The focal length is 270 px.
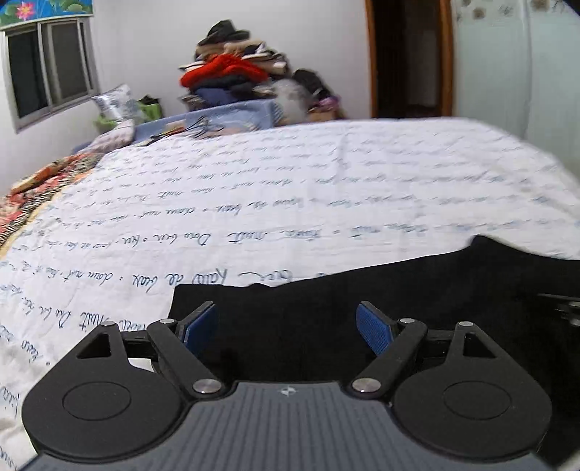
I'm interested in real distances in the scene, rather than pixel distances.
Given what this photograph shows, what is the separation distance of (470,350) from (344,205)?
0.869 ft

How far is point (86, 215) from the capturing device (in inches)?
16.19

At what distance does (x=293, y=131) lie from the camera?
25.70 inches

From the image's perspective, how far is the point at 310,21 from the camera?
6.390 feet

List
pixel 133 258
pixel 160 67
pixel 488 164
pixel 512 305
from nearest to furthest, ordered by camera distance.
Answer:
1. pixel 512 305
2. pixel 133 258
3. pixel 488 164
4. pixel 160 67

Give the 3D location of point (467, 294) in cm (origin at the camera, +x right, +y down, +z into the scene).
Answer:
(14.6, 4.3, 18.5)

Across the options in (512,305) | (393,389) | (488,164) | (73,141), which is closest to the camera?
(393,389)

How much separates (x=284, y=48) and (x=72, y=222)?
100.19 inches

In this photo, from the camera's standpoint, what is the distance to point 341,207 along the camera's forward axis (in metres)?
0.327

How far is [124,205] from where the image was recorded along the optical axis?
40.9 centimetres

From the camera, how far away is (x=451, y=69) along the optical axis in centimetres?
122.6

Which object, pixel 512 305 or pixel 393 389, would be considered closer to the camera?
pixel 393 389

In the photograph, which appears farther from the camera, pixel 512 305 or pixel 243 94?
pixel 243 94

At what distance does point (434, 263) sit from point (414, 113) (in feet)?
11.022

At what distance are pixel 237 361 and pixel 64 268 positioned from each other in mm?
308

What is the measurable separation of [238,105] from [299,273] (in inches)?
48.14

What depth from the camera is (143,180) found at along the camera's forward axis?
1.620 feet

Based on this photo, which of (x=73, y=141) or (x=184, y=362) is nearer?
(x=184, y=362)

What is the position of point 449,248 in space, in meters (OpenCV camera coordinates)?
(0.165, 0.006, 0.246)

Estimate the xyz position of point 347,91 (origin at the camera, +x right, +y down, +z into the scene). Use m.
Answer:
(0.585, -1.514, 2.383)

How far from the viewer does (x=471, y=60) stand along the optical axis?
99.2 centimetres

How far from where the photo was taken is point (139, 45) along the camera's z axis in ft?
6.637

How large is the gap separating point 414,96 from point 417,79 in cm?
25.6
